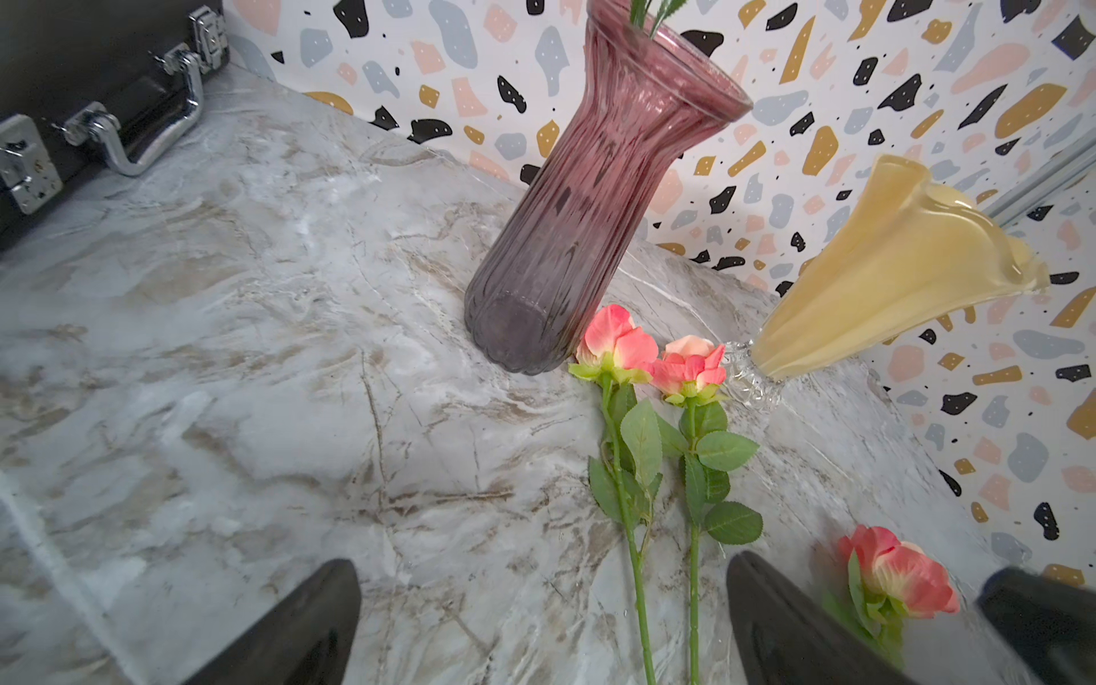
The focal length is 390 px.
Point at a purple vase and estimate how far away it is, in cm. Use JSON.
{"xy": [660, 98], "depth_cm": 17.9}
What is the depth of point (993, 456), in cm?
56.6
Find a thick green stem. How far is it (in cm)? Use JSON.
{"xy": [607, 379], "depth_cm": 33.0}
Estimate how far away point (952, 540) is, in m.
0.469
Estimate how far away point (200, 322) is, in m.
0.233
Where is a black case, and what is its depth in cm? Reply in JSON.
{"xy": [81, 51], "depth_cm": 22.9}
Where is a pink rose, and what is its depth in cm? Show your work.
Pixel: (899, 574)
Opposite edges: (886, 595), (916, 546)
Span in the image = √((916 − 886)² + (595 − 546)²) = 57 px
True span ≈ 4.7 cm
Depth = focal length × true span ÷ span in the image = 390 × 4.7 ÷ 57 = 32.2 cm
